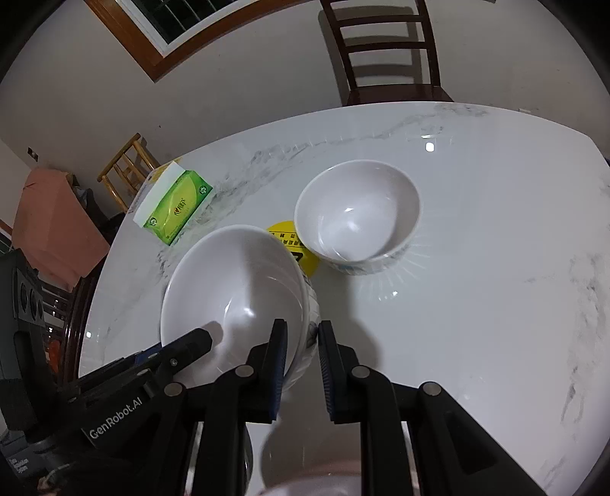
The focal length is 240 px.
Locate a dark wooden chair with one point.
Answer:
[385, 50]

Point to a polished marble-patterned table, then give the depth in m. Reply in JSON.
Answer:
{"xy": [496, 229], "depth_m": 0.190}

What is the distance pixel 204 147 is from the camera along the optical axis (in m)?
0.522

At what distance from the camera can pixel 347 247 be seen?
0.249m

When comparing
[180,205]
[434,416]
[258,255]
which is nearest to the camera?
[434,416]

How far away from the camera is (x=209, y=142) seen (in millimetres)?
1096

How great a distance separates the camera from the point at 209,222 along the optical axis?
0.362 m

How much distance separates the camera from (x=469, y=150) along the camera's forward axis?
0.241m

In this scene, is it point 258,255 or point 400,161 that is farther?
point 400,161

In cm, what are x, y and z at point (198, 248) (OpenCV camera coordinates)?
(-7.6, -1.1, 16.1)

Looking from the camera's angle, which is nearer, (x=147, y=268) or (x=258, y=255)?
(x=258, y=255)

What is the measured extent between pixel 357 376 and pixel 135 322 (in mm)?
419

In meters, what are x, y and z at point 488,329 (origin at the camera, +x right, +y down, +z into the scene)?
(0.173, 0.060, 0.159)

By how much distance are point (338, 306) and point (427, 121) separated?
0.330 metres

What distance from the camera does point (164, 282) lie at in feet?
1.131

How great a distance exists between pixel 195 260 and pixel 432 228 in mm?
230

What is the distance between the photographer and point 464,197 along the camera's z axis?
22.0 centimetres

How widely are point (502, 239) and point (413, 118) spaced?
0.815 feet

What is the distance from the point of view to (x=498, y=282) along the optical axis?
0.170 m
